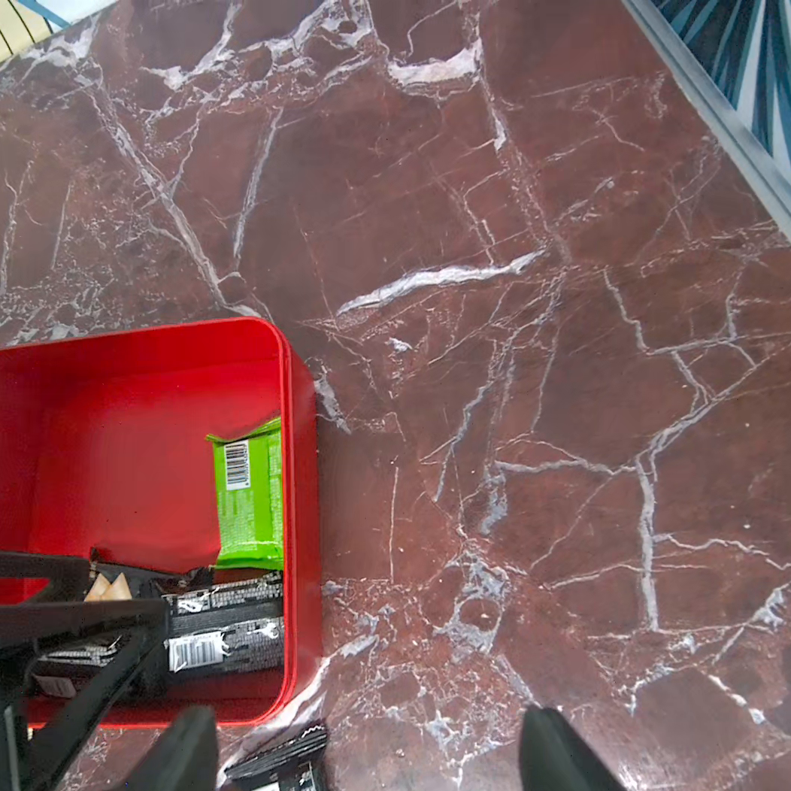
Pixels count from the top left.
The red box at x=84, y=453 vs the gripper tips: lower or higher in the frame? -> higher
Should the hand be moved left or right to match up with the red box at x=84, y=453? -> left
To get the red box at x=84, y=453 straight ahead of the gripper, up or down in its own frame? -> down
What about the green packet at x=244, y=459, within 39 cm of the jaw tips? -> yes
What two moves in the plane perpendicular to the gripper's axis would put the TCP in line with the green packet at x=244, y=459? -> left: 7.1 cm, down: 5.0 cm
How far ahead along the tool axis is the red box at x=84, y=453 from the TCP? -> 22.5 cm
